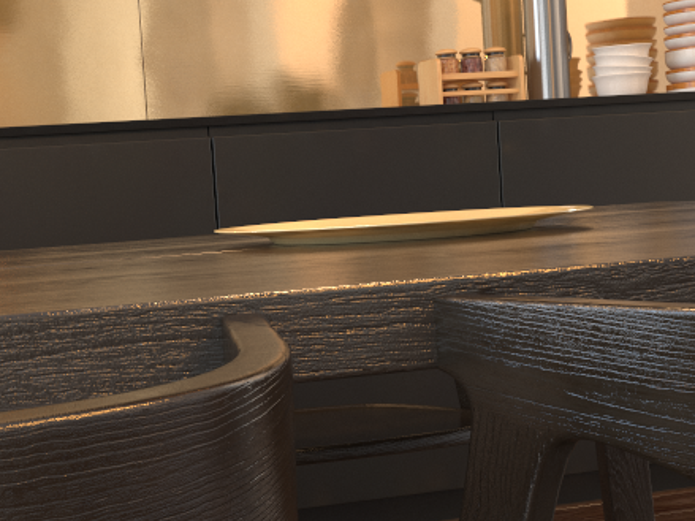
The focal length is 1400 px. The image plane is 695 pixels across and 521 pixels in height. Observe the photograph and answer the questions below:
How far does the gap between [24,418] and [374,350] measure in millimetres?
345

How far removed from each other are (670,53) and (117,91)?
144 centimetres

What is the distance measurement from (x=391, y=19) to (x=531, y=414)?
3.09m

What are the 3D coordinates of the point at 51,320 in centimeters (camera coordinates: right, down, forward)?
(-14, 3, 66)

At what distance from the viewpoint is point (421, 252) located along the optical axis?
100 centimetres

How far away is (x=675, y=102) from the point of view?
318 cm

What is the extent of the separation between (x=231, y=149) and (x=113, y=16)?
80cm

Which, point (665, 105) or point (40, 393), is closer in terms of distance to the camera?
point (40, 393)

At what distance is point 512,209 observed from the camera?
1.46 meters

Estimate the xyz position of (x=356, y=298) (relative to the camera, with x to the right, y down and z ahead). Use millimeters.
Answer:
(4, 19, 709)

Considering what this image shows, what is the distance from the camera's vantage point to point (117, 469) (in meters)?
0.40

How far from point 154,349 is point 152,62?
2.87 metres

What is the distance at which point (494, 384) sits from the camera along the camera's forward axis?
0.69 metres

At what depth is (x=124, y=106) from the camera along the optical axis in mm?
3441

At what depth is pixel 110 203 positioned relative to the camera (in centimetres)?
273

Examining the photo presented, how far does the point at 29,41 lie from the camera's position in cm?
336

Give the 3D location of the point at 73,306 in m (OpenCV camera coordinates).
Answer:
(-0.13, 0.02, 0.68)

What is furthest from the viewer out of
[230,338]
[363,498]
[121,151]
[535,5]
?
[535,5]

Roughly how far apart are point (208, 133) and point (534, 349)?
7.27 feet

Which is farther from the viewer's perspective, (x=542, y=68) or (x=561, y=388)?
(x=542, y=68)

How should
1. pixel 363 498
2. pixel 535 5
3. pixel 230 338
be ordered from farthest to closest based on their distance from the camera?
1. pixel 535 5
2. pixel 363 498
3. pixel 230 338

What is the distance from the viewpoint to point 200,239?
1.63 metres

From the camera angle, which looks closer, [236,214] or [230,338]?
[230,338]
